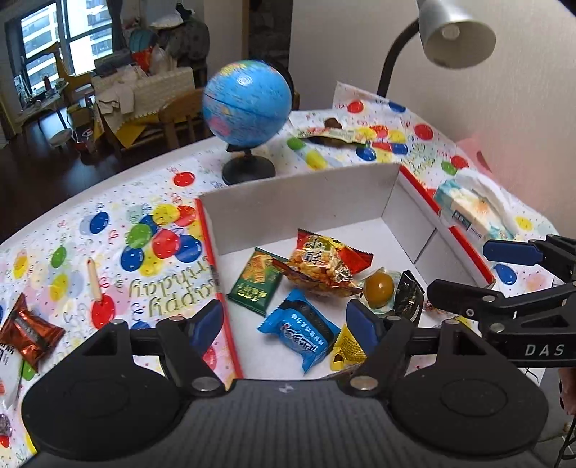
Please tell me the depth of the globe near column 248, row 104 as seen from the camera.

32.6 cm

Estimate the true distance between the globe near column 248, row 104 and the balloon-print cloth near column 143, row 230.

24.7 cm

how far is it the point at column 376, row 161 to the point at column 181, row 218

39.6 cm

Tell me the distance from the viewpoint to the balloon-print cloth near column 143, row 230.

38.3 cm

